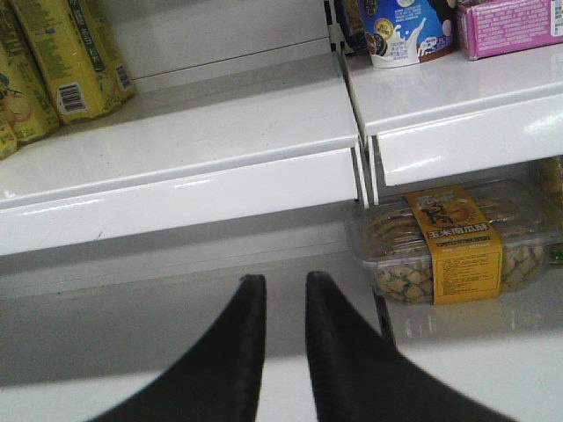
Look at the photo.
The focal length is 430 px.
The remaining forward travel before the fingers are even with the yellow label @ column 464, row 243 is 31 centimetres.
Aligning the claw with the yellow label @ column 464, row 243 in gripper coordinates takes 20 centimetres right and 14 centimetres down.
